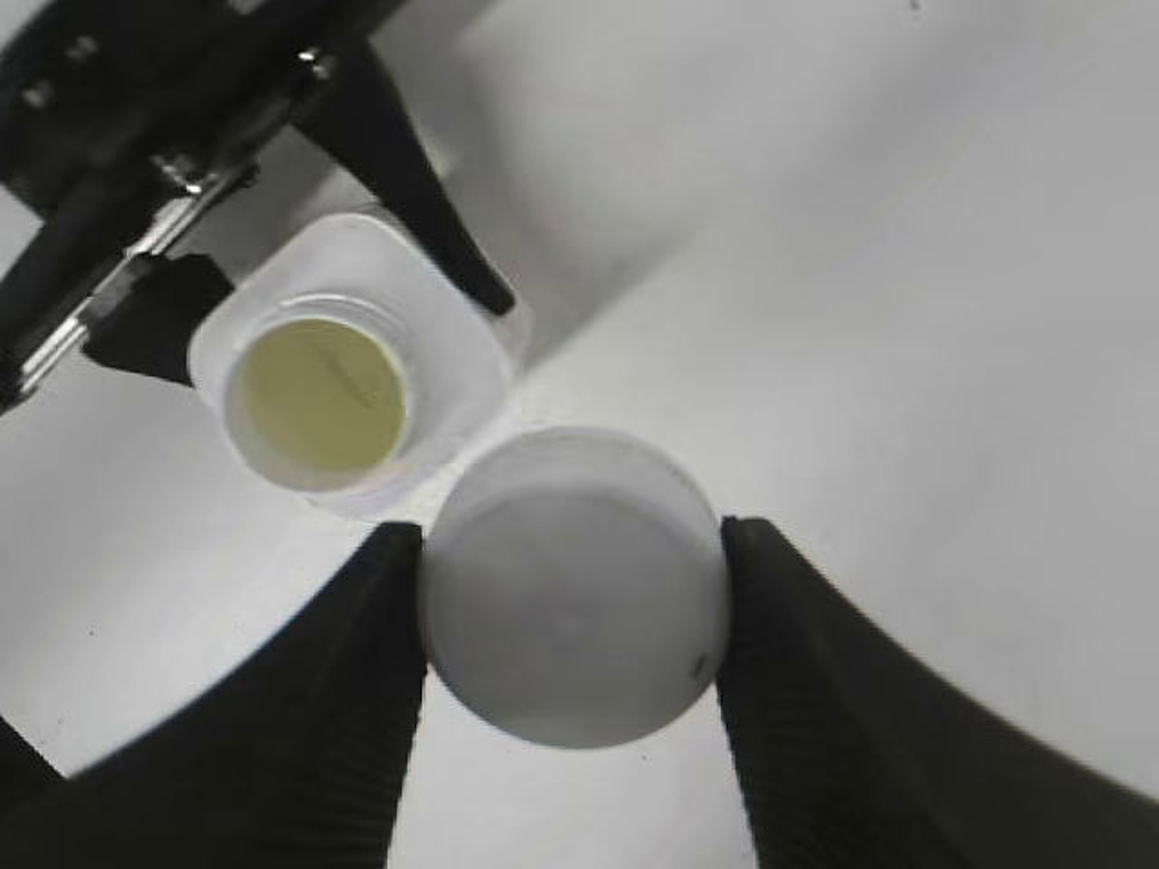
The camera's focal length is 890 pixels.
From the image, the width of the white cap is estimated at 3.7 centimeters.
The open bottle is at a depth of 16.3 centimeters.
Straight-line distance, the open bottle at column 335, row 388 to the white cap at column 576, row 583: 7.5 centimeters.
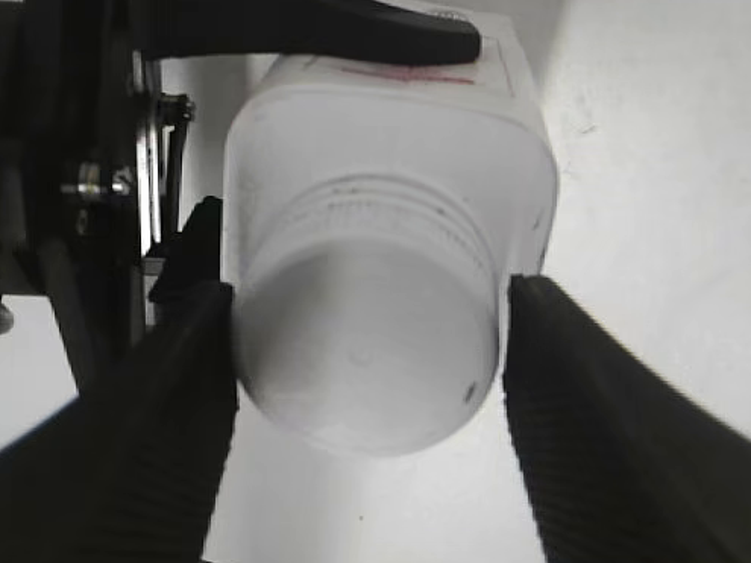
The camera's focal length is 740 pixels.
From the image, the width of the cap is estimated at 3.8 centimeters.
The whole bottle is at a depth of 10.9 centimeters.
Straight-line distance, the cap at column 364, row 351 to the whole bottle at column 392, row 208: 2.1 centimeters.
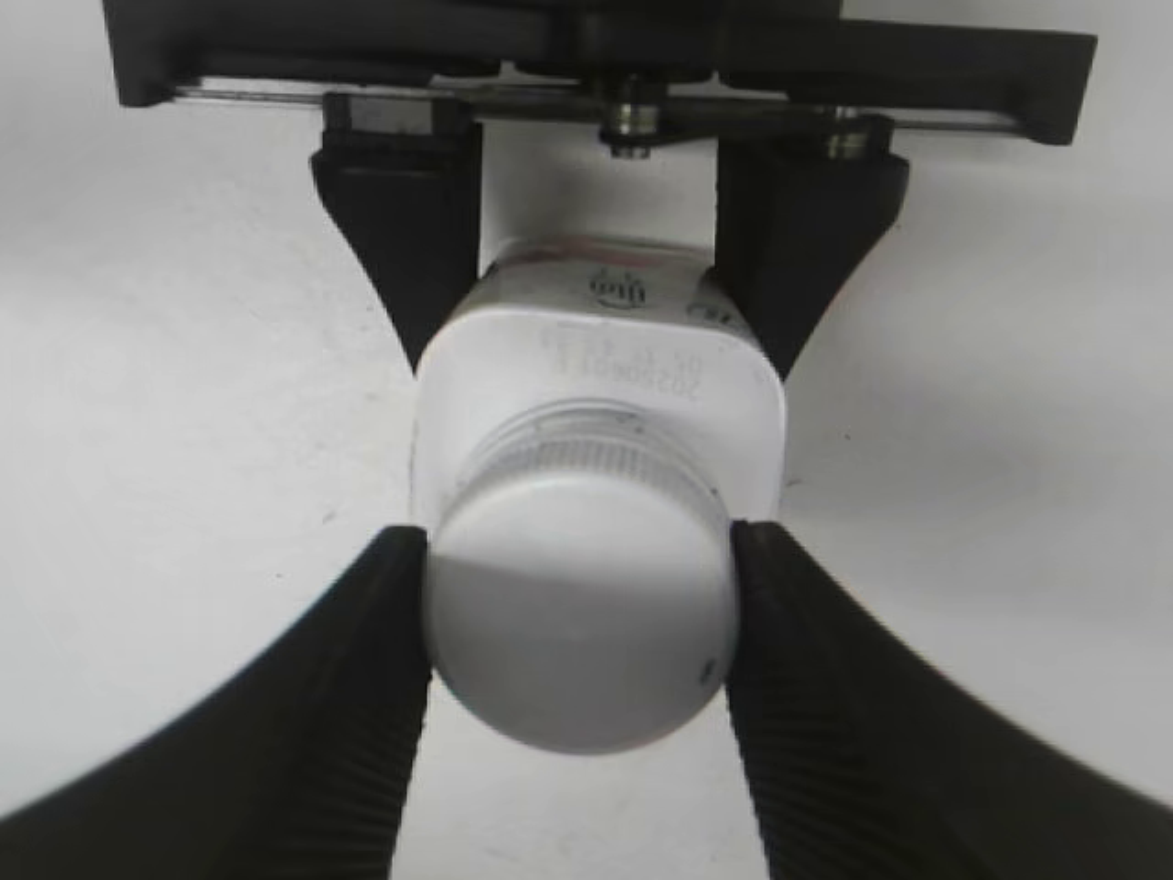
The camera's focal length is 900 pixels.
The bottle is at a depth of 13.2 centimeters.
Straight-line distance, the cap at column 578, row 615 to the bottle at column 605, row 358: 4.1 centimeters.
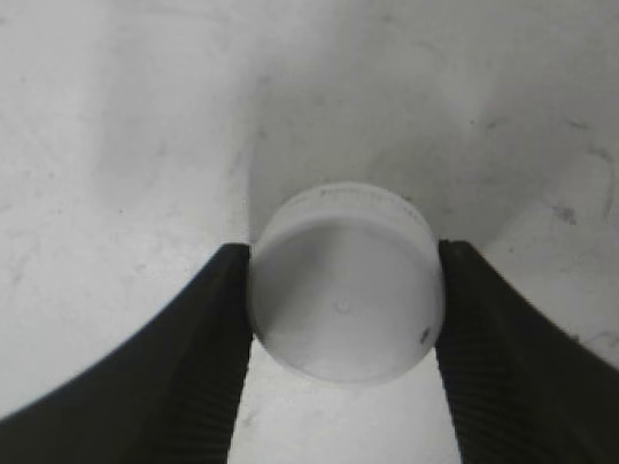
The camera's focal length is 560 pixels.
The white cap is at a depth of 10.7 centimeters.
